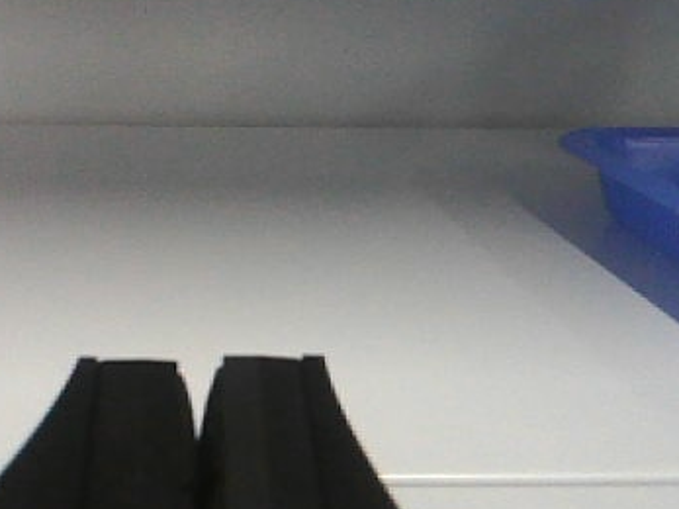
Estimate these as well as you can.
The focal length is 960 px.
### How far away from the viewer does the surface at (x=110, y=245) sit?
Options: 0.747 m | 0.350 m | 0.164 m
0.350 m

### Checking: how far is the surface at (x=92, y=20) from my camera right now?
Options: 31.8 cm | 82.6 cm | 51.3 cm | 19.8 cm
51.3 cm

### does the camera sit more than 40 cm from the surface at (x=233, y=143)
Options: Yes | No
Yes

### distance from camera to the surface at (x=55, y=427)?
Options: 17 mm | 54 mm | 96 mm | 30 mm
96 mm

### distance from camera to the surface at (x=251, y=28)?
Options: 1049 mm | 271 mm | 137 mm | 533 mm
533 mm

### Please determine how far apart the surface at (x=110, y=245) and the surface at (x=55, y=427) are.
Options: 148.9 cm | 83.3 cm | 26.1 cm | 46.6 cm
26.1 cm

